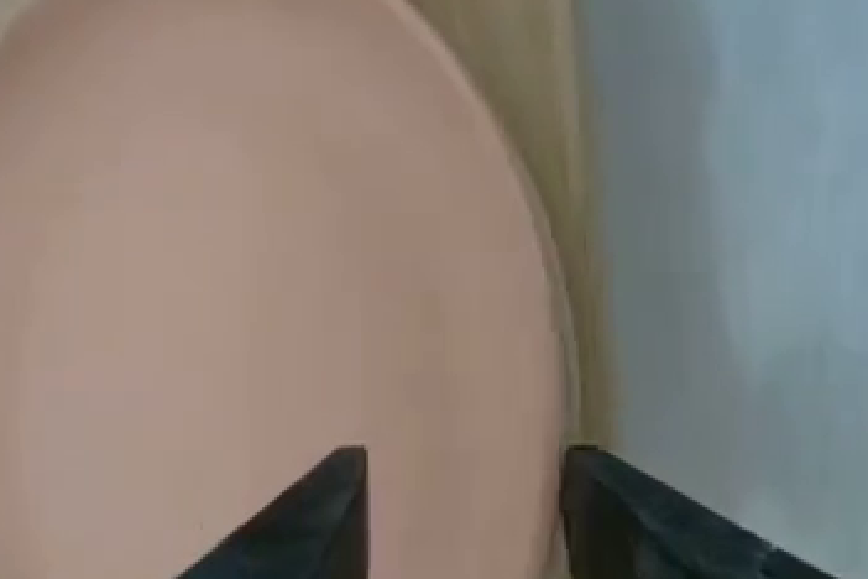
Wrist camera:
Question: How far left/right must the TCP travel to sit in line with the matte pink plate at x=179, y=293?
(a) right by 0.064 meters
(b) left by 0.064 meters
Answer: (b)

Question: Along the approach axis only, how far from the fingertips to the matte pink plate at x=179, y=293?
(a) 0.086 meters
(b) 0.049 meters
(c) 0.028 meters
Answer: (a)

